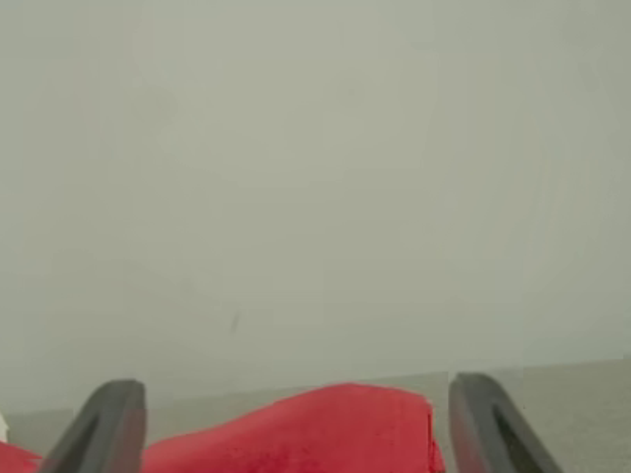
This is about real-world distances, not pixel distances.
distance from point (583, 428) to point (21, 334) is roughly 19.0 inches
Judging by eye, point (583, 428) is 14.4 inches from the camera.
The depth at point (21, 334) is 25.8 inches.
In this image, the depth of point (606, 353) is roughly 24.0 inches.
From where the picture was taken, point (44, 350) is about 25.8 inches away.
